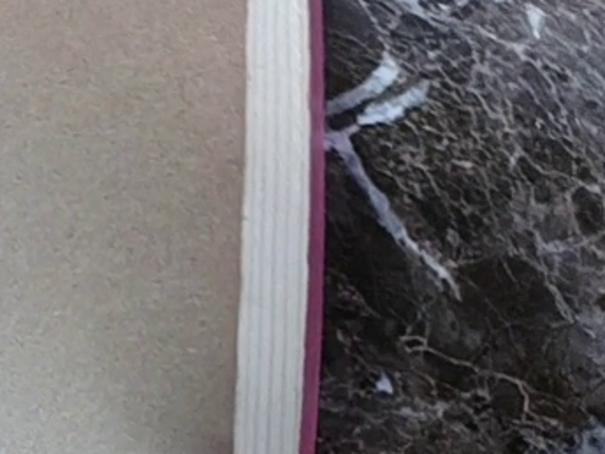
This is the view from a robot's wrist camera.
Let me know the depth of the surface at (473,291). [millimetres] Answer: Close to 132 millimetres.
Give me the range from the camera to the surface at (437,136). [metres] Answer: Approximately 0.139 metres.
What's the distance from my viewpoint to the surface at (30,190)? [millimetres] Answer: Roughly 146 millimetres.
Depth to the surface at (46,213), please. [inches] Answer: The depth is 5.7 inches.
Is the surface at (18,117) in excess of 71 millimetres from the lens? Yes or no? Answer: yes
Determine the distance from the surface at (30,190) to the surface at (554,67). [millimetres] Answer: Around 136 millimetres.
